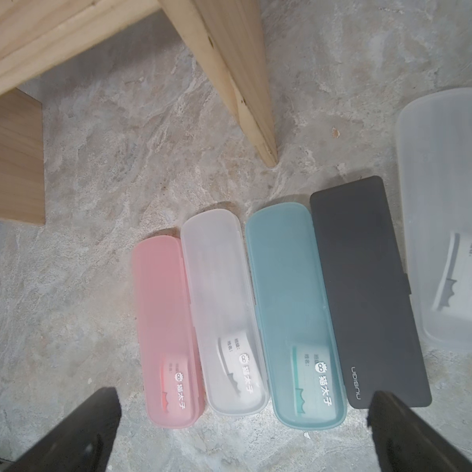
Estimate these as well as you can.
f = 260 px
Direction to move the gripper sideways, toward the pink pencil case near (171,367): left.
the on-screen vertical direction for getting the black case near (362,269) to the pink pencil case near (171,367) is down
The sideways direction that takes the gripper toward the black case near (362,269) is right.
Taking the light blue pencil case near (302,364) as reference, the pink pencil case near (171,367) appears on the left side in the photo.
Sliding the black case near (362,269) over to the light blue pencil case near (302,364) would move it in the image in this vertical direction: down.
